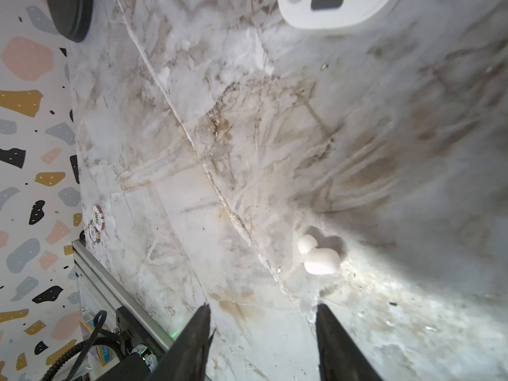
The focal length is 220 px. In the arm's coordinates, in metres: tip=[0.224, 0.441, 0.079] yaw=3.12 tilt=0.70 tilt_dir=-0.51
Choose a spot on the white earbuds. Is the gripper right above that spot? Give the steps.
White earbuds: at (322, 261)
Spot straight below the gripper: (315, 268)
Offset right in the picture ≈ 0.004 m
Offset up in the picture ≈ 0.005 m
Picture right, in the arm's axes = (cos(yaw), sin(yaw)) = (cos(3.12), sin(3.12)) = (-1.000, 0.022)
Picture up, in the arm's axes = (-sin(yaw), cos(yaw)) = (-0.022, -1.000)
Move = offset right · picture right + offset up · picture up = 0.004 · (-1.000, 0.022) + 0.005 · (-0.022, -1.000) = (-0.004, -0.005) m
Target = tip + move = (0.224, 0.441) + (-0.004, -0.005) = (0.220, 0.436) m
Length of the move = √((-0.004)² + (-0.005)²) = 0.006 m
Lined up (within 0.02 m)? 0.006 < 0.02, so yes
